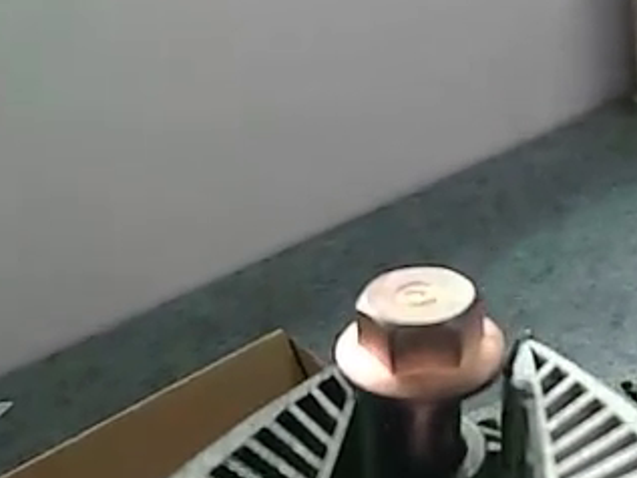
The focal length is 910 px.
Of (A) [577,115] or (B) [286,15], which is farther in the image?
(A) [577,115]

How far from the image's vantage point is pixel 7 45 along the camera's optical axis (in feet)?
1.537

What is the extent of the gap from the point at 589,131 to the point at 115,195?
34.6cm

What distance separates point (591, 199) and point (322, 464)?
0.499 meters

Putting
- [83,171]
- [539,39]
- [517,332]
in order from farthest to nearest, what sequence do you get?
1. [539,39]
2. [83,171]
3. [517,332]

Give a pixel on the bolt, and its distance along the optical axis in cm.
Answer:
[418,332], 10.8 cm

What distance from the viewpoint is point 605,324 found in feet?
1.492

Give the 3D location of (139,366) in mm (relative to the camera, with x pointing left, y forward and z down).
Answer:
(95, 504, 68)

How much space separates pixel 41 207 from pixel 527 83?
34.3 cm

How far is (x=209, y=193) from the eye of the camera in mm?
549

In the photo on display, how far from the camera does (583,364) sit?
430mm

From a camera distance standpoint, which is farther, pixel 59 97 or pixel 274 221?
pixel 274 221

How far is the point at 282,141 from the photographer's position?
1.844ft

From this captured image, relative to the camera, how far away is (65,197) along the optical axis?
50.8 centimetres

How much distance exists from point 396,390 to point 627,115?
0.617 metres

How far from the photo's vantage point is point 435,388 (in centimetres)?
10.9

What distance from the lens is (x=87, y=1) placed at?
18.87 inches

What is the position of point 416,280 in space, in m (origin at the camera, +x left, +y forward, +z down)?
(-0.013, 0.119, 0.005)
